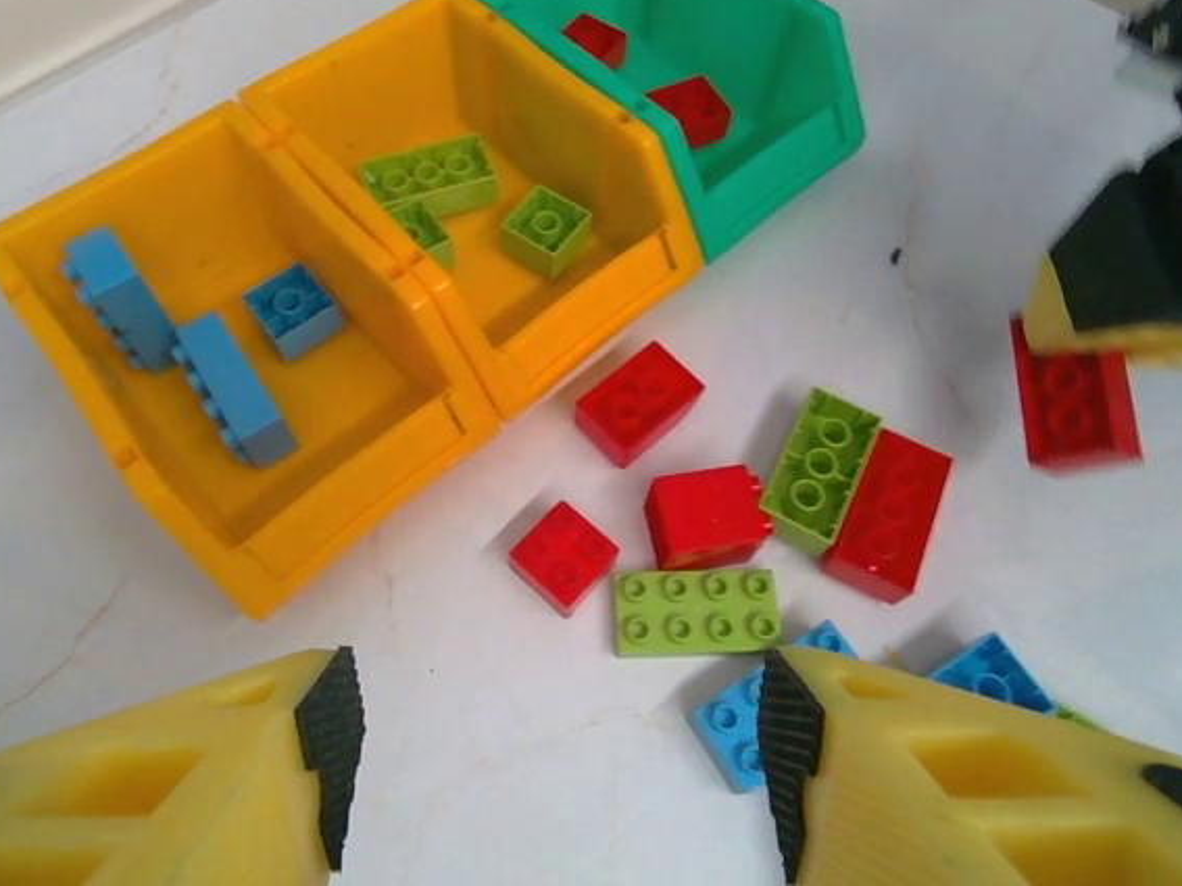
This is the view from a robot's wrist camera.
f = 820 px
How much is the distance from the small lime green brick at column 545, row 234 to the blue lego at column 113, row 290? No need to be exact.
Approx. 19cm
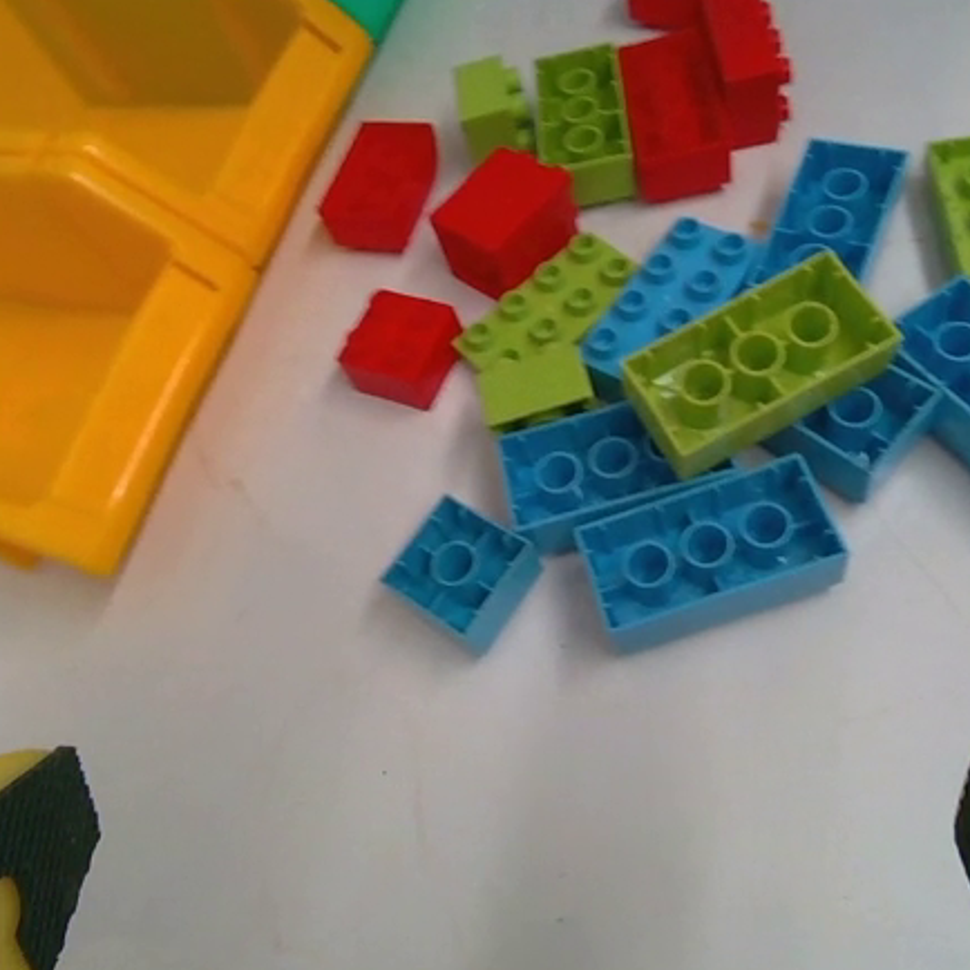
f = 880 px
How much is the distance from the lime green brick at column 723, row 383 to the blue brick at column 734, row 546? No need to be exact.
Approx. 4cm
